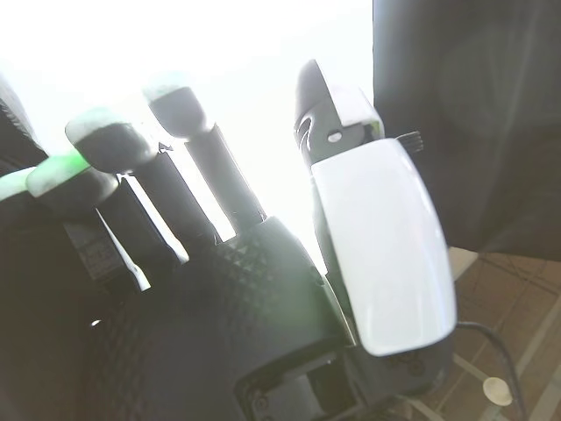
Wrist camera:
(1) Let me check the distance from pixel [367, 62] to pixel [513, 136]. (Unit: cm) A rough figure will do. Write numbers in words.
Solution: forty-two centimetres
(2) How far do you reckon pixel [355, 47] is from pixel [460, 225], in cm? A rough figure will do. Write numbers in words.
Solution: sixty-four centimetres
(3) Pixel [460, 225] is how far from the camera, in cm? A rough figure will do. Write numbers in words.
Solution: eighty-nine centimetres
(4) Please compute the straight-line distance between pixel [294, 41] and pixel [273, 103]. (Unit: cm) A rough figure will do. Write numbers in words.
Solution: nine centimetres
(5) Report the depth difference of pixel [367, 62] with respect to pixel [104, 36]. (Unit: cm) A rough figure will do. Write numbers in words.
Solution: twenty-one centimetres
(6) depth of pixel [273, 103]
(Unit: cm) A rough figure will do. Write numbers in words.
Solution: forty-seven centimetres
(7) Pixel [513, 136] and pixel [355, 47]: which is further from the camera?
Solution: pixel [513, 136]
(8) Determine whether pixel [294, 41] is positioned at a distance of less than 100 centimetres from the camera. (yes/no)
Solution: yes
